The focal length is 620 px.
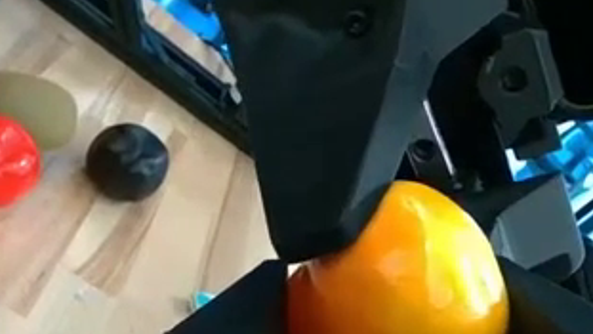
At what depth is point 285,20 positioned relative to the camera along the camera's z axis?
0.124 meters

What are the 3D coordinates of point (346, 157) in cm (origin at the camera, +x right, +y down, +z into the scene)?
(0.7, -0.1, 8.7)

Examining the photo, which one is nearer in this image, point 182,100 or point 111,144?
point 111,144

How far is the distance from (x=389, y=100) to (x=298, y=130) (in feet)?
0.049

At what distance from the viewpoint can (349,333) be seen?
0.264 ft

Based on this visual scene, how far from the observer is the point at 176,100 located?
643 millimetres

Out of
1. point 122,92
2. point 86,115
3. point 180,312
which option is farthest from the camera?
point 122,92

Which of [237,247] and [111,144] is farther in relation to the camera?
[237,247]

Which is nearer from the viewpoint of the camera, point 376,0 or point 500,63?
point 376,0

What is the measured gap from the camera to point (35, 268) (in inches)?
14.86

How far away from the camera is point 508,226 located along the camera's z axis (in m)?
0.131

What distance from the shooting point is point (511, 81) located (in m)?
0.157

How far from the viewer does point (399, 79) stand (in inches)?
3.89

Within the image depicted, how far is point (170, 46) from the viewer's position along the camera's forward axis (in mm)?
669

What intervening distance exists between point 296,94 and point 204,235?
0.424 m

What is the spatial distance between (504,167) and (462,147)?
0.012 m

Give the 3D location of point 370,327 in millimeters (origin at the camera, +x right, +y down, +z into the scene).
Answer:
(10, 21, 79)

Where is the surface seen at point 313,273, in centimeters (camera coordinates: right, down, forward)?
(0.3, 1.5, 8.7)

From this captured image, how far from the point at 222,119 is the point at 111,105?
127mm

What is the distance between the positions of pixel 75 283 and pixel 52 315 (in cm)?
3.1

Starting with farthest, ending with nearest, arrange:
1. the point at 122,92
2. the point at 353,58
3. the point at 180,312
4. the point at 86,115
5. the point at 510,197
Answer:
the point at 122,92
the point at 86,115
the point at 180,312
the point at 510,197
the point at 353,58

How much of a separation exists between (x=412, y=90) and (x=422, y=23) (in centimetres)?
1.6

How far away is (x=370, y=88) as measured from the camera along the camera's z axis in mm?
96
